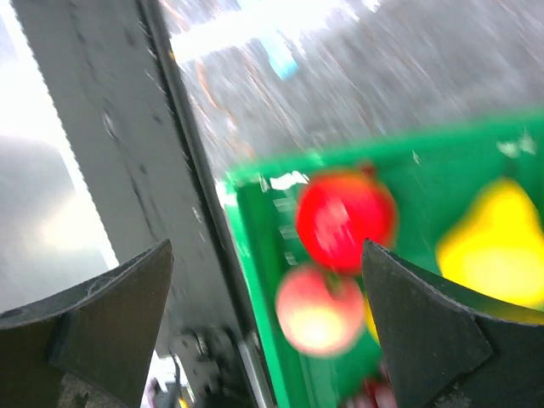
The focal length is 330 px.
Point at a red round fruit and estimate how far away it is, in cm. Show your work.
Pixel: (346, 207)
Edge pixels: (308, 250), (382, 184)
Size in the image = sqrt((382 - 308)^2 + (250 - 184)^2) = 99 px
Actual size: about 7.3 cm
Distance from the camera = focal length * actual size / size in the image = 330 * 7.3 / 99 = 24.3 cm
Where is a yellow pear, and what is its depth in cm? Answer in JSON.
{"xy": [490, 254], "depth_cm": 23.0}
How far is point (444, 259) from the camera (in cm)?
25.3
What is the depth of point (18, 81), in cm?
31.4
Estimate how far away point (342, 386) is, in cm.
35.5
